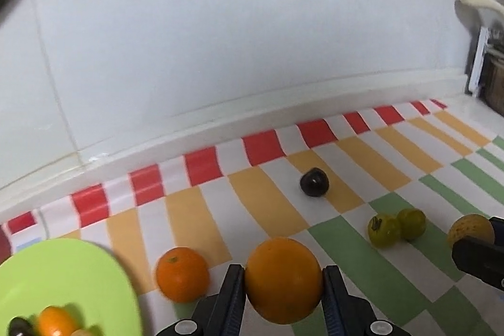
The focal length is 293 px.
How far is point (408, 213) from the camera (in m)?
0.232
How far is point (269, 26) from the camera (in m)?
0.285
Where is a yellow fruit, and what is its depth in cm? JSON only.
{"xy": [472, 230], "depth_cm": 13.8}
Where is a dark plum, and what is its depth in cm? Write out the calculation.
Pixel: (314, 182)
Endpoints: (306, 172), (323, 195)
Apparent size = sqrt((323 - 306)^2 + (195 - 172)^2) = 29 px
Actual size ≈ 2.8 cm
Depth = focal length * actual size / apparent size = 293 * 2.8 / 29 = 28.3 cm
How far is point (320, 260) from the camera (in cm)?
22.7
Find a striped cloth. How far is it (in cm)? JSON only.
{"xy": [385, 152], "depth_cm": 34.3}
